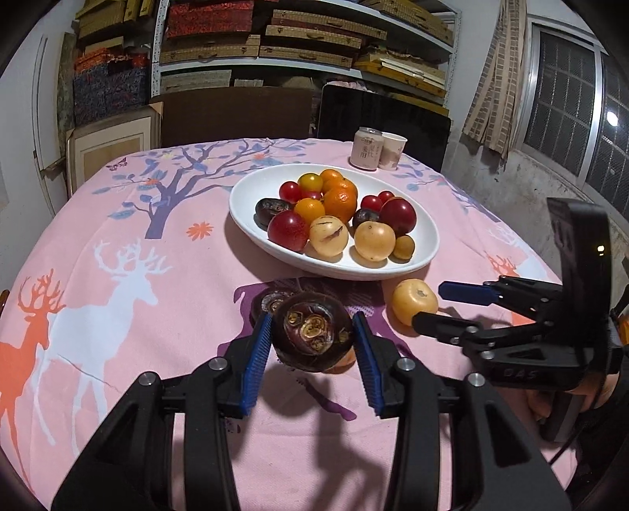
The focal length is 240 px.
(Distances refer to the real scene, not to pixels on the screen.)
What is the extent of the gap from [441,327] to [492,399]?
98mm

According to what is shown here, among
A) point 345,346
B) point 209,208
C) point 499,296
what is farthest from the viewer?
point 209,208

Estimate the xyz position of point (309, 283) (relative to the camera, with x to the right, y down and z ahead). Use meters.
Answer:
(-0.002, 0.022, 0.220)

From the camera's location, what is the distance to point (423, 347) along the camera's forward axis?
0.593 feet

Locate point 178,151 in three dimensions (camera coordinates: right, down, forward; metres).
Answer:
(-0.309, -0.250, 0.464)

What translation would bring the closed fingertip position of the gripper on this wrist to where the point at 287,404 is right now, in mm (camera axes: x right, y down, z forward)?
(-15, 59, 5)

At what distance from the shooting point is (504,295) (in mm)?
158

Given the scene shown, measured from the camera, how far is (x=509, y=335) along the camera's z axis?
0.106m

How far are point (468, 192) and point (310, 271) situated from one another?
5.763 feet

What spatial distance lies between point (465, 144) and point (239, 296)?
73.14 inches

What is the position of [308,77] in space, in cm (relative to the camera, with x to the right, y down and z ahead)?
(-1.4, -106.7, 113.2)

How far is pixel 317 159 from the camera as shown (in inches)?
19.67

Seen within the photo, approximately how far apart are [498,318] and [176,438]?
0.308 metres

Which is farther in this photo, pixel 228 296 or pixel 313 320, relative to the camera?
pixel 228 296

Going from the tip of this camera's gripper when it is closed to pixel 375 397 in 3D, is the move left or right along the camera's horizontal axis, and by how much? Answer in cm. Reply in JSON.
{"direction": "right", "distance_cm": 2.1}

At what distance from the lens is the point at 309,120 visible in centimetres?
120.9

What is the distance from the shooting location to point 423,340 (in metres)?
0.185

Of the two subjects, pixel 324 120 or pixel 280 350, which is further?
pixel 324 120

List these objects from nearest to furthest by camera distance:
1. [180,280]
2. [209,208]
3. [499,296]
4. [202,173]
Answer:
1. [499,296]
2. [180,280]
3. [209,208]
4. [202,173]

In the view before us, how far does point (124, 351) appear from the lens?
0.132 metres

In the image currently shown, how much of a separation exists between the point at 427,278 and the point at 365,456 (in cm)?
19.5

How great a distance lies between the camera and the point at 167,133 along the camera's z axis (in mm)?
978

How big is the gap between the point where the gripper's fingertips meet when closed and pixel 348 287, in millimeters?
99

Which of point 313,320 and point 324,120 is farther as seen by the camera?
point 324,120

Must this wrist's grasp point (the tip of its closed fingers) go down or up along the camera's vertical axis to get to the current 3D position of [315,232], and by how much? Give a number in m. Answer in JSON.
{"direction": "up", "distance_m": 0.059}

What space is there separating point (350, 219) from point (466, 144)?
1707 millimetres

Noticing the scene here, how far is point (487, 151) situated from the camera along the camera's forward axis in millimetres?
1191
